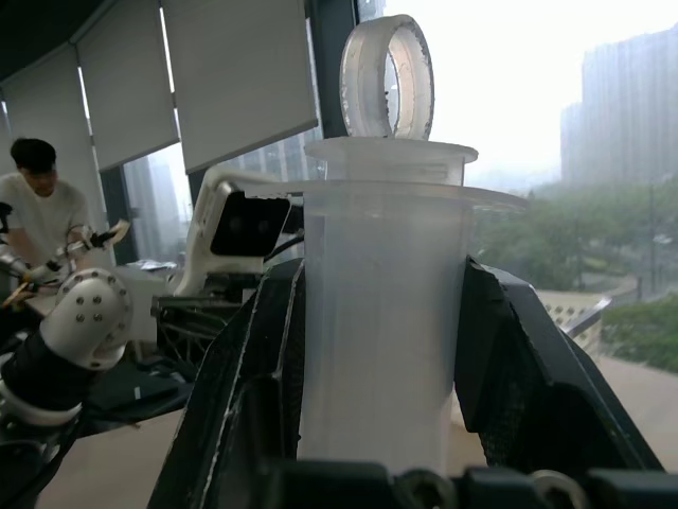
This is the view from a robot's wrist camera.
The spot at pixel (x=411, y=429) has a depth from the camera of 3.5 in.
Judging by eye, the spot at pixel (x=259, y=323) is 2.8 in from the camera.
The depth of the spot at pixel (x=48, y=349) minus the depth of the spot at pixel (x=531, y=299) comes out to 7.9 in.
distance from the spot at pixel (x=531, y=299) to the spot at pixel (x=436, y=373) is roughly 1.0 in
The estimated depth of the spot at pixel (x=476, y=411) from the camera is 3.1 in.
The image puts the spot at pixel (x=436, y=373) at a depth of 3.5 in.
